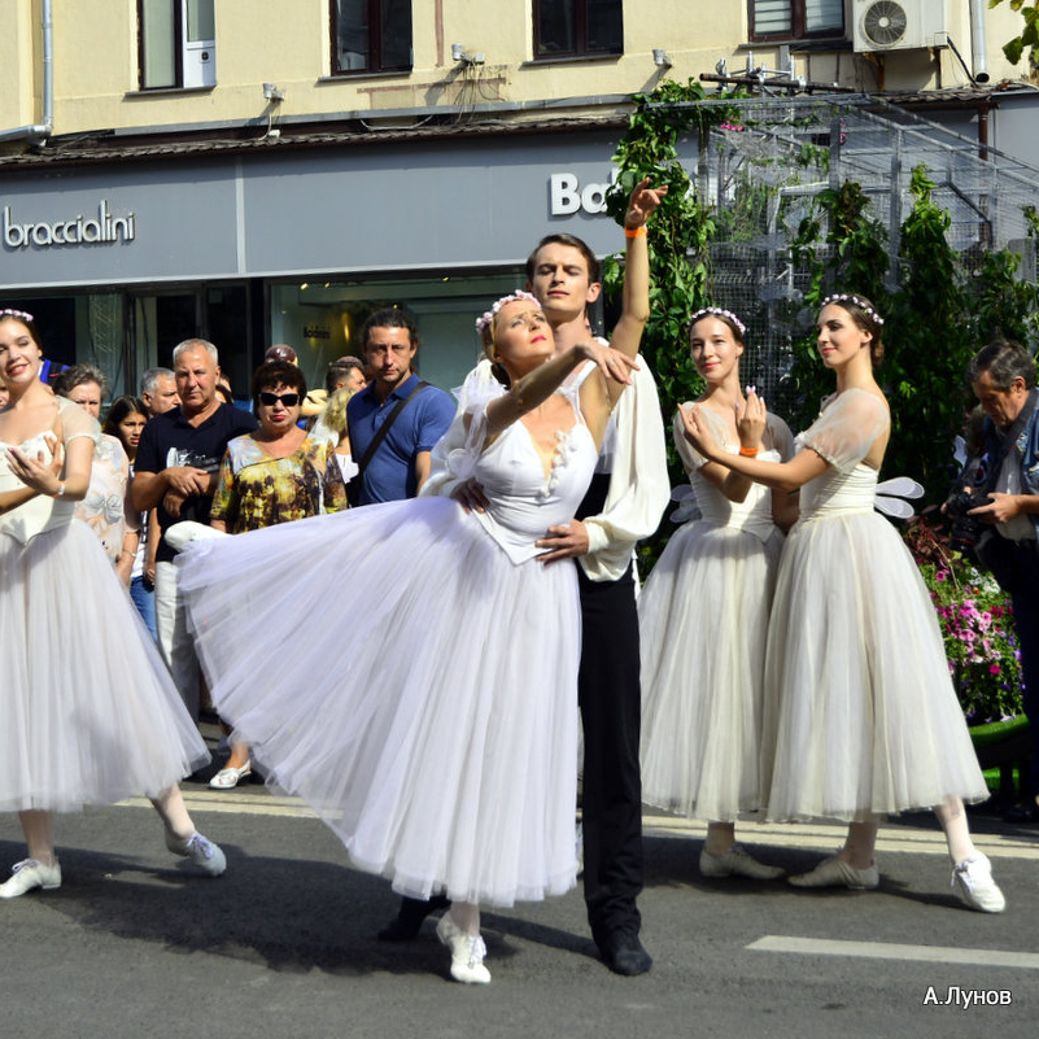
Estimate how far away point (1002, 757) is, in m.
8.508
